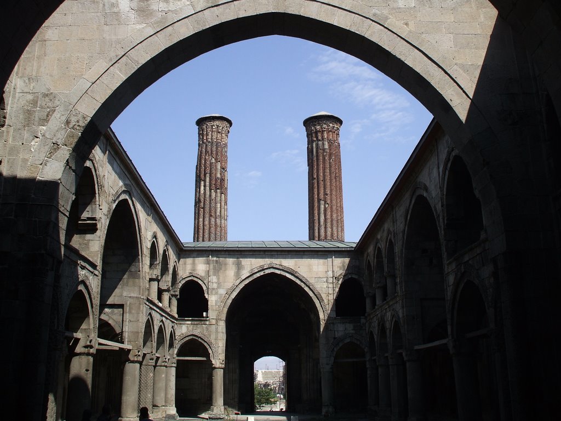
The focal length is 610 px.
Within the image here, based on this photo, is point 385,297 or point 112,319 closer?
point 112,319

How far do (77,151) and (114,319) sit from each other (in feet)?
33.1

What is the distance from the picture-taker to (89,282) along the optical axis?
42.9 ft

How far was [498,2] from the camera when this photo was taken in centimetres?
595

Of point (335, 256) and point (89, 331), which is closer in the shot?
point (89, 331)

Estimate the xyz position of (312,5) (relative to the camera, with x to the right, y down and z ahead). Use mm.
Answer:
(413, -2645, 7883)

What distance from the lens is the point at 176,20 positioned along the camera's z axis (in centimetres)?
775

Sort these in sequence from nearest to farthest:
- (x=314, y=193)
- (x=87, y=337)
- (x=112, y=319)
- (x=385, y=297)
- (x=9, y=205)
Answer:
(x=9, y=205)
(x=87, y=337)
(x=112, y=319)
(x=385, y=297)
(x=314, y=193)

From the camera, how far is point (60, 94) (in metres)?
7.41

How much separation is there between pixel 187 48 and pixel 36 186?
102 inches

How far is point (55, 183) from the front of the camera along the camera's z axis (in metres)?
7.03

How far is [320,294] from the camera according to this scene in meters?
24.3

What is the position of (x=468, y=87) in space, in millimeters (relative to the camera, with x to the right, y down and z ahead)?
(2310, -1507, 7527)

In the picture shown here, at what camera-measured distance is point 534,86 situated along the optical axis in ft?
24.5

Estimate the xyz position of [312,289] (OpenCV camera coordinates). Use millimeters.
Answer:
(1278, 3136, 24391)

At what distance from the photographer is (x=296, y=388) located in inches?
1238

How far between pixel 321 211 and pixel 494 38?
24897mm

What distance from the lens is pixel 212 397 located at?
83.2 feet

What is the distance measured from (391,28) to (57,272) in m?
5.06

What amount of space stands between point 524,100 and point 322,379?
18431 millimetres

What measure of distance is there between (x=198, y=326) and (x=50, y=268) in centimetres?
1788

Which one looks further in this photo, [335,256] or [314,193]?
[314,193]

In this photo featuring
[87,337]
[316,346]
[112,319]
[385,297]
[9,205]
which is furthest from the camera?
[316,346]
